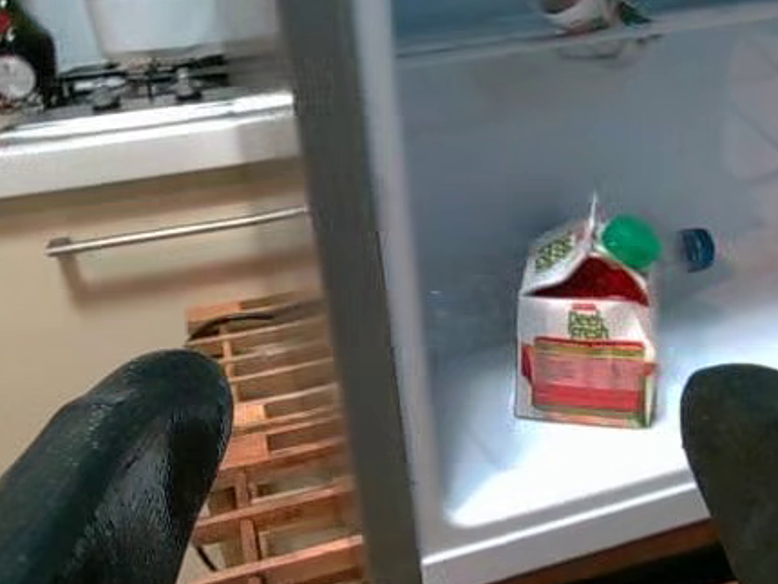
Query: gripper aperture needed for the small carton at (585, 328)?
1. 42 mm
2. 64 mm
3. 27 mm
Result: 2.
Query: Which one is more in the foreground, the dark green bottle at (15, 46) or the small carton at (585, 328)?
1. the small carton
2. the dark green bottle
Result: 1.
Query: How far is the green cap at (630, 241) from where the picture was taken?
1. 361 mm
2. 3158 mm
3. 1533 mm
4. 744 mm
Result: 1.
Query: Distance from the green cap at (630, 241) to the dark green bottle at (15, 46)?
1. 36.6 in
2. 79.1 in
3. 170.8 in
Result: 1.
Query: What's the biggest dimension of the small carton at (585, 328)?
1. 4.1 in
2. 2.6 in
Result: 1.
